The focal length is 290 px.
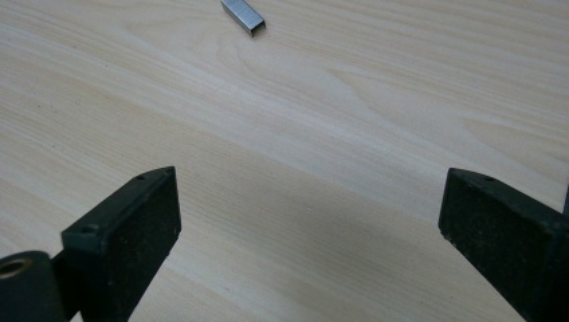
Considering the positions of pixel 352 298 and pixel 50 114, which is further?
pixel 50 114

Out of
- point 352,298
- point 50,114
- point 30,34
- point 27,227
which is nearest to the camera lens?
point 352,298

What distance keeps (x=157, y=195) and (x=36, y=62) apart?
22.1 cm

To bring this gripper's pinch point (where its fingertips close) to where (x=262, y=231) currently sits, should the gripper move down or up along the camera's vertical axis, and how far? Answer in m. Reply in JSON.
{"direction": "down", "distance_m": 0.033}

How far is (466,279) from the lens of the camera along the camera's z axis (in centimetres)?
14.5

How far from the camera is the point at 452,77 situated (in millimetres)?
177

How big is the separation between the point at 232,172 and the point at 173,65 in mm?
92

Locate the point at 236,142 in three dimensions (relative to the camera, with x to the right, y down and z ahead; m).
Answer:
(-0.029, -0.011, 0.180)

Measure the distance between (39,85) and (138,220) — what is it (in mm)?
211

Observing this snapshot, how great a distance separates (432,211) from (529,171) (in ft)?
0.188

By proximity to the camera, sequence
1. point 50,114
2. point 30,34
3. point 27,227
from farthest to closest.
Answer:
1. point 30,34
2. point 50,114
3. point 27,227

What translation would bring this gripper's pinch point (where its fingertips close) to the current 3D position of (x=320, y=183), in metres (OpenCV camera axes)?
(0.012, 0.006, 0.055)

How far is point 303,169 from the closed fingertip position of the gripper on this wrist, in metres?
0.058

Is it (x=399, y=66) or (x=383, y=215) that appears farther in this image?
(x=399, y=66)

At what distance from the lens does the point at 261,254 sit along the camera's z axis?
0.159 metres

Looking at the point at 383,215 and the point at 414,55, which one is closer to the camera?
the point at 383,215

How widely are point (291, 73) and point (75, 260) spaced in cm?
15.9

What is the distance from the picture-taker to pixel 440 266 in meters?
0.148

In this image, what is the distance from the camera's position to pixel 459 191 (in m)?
0.084

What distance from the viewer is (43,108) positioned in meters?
0.204

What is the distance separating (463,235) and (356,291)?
3.21 inches

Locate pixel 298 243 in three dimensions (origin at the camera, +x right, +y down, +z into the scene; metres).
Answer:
(0.008, 0.045, 0.159)

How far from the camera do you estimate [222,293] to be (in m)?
0.156

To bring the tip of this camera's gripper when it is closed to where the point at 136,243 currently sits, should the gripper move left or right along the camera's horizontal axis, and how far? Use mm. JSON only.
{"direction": "left", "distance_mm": 45}

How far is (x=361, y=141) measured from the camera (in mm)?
172

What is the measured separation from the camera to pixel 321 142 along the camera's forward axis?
0.174m

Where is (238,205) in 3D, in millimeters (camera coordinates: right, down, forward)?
(-26, 26, 168)
